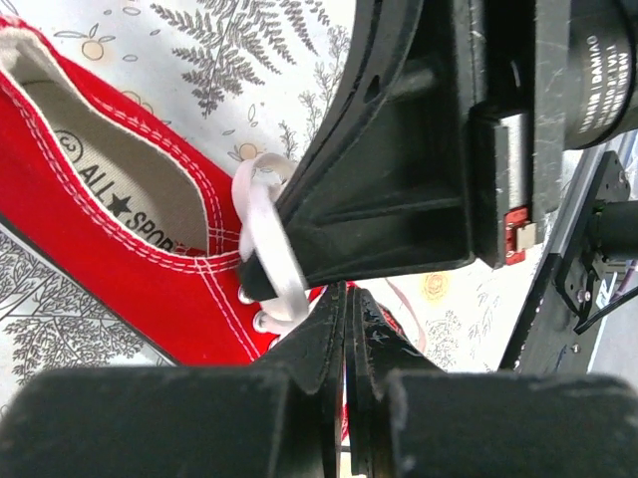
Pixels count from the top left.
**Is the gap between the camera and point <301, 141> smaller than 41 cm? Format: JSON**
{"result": true}

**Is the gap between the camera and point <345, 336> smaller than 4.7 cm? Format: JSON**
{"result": false}

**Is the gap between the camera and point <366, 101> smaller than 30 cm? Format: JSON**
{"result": true}

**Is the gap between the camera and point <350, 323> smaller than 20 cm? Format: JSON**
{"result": true}

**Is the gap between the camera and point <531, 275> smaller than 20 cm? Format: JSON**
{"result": false}

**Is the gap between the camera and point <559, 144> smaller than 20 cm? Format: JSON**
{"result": true}

